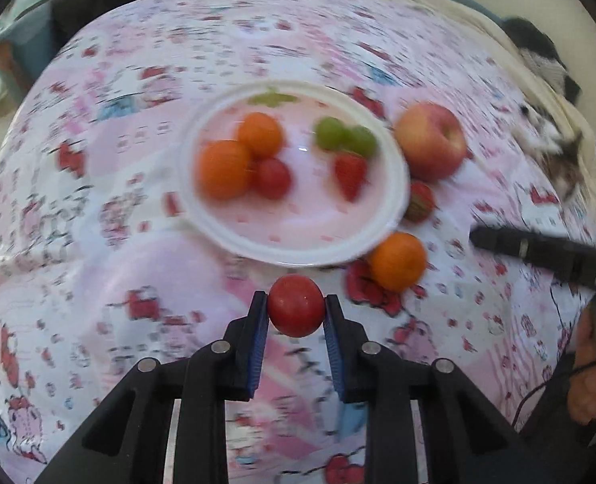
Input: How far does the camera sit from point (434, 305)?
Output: It's 17.0cm away.
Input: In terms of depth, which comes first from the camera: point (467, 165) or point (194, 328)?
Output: Looks like point (194, 328).
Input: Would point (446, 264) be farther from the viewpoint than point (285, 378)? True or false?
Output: true
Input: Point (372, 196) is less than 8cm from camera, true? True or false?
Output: false
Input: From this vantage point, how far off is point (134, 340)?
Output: Its depth is about 12.2cm.
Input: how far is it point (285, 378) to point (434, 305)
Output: They're about 12.5cm apart.
